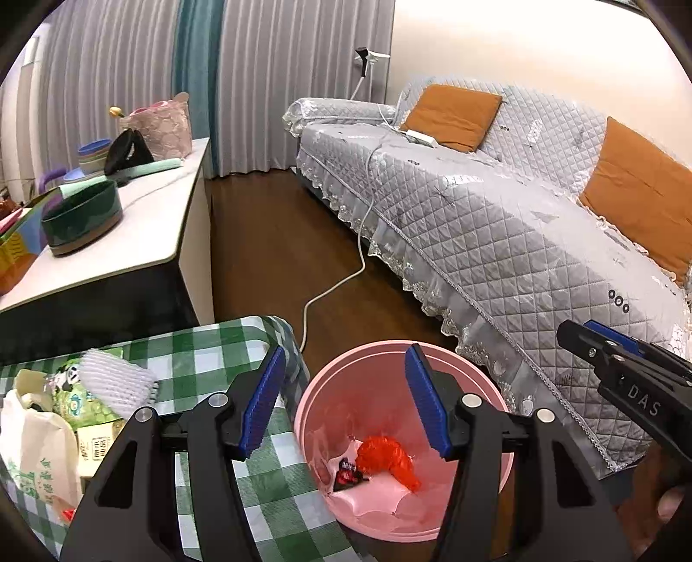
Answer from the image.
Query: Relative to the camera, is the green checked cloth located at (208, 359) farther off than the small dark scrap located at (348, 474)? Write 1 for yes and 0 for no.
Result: 0
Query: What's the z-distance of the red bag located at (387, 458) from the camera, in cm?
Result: 38.7 centimeters
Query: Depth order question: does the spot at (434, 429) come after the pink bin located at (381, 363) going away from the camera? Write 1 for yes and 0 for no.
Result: 0
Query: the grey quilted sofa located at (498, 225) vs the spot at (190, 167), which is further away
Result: The spot at (190, 167)
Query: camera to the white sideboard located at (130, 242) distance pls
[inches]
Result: 9.3 inches
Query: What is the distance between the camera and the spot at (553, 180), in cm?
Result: 76.4 centimeters
